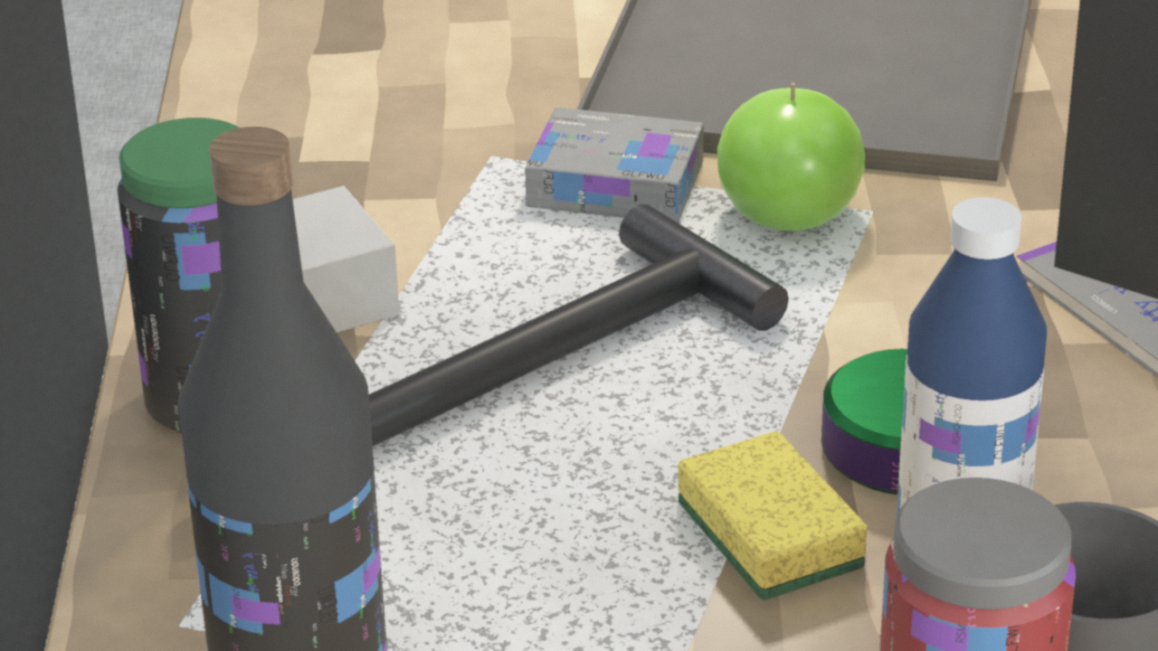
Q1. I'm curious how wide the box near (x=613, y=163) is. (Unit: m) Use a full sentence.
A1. To grasp the box near (x=613, y=163), the gripper must open about 0.10 meters.

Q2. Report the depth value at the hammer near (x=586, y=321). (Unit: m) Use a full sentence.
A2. The camera is separated from the hammer near (x=586, y=321) by 1.43 meters.

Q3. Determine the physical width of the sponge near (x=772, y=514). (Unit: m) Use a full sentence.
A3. To grasp the sponge near (x=772, y=514), the gripper must open about 0.06 meters.

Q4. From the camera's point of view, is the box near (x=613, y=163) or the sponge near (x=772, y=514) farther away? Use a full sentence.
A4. In terms of distance to the camera, between the sponge near (x=772, y=514) and the box near (x=613, y=163) the larger belongs to the box.

